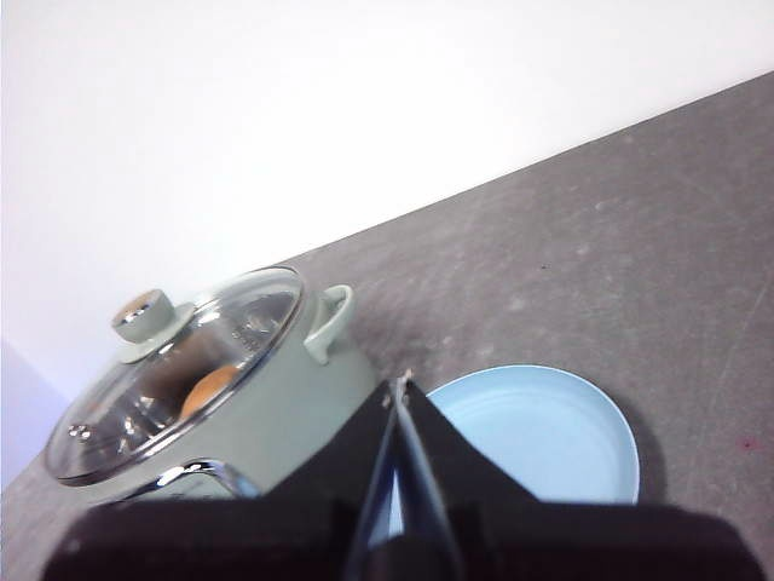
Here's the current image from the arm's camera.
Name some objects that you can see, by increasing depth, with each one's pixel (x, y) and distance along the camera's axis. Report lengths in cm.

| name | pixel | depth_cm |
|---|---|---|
| gray pot | [235, 387] | 35.9 |
| light blue plate | [554, 432] | 36.7 |
| orange food item | [212, 384] | 45.4 |
| glass pot lid | [175, 366] | 51.4 |

